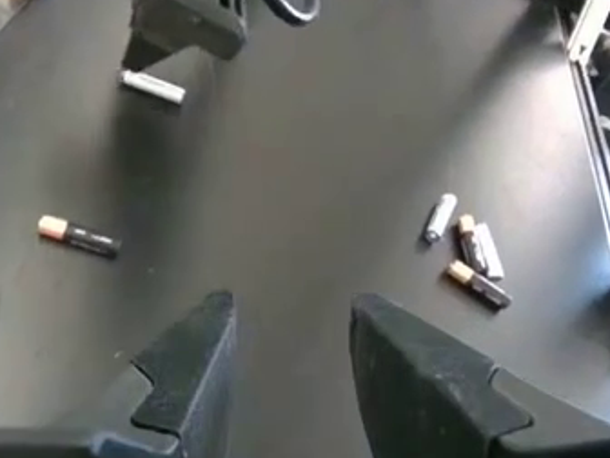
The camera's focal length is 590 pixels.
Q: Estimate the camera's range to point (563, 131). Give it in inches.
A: 22.1 inches
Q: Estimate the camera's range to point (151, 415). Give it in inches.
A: 2.4 inches
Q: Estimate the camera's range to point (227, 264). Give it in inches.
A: 13.2 inches
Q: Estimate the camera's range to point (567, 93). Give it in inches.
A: 23.9 inches
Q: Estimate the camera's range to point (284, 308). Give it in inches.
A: 13.0 inches
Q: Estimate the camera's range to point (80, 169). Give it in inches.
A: 13.0 inches
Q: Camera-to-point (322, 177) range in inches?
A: 16.0 inches
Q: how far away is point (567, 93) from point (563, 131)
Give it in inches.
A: 2.6 inches
